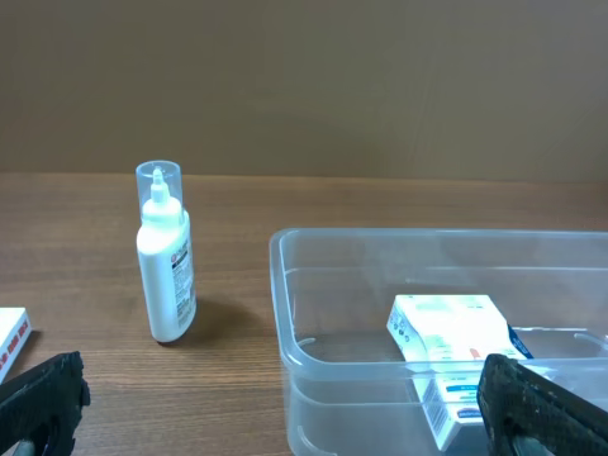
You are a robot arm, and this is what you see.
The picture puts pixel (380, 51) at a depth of 55.0 centimetres.
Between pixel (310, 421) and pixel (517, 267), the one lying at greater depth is pixel (517, 267).
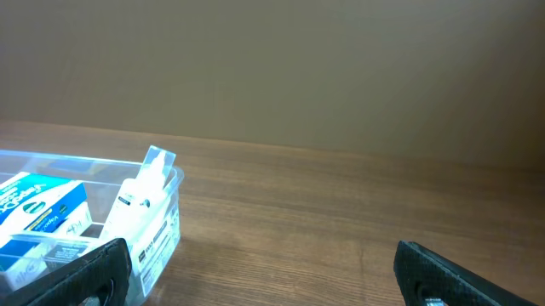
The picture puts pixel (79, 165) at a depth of 33.4 centimetres.
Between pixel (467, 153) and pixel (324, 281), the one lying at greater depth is pixel (467, 153).
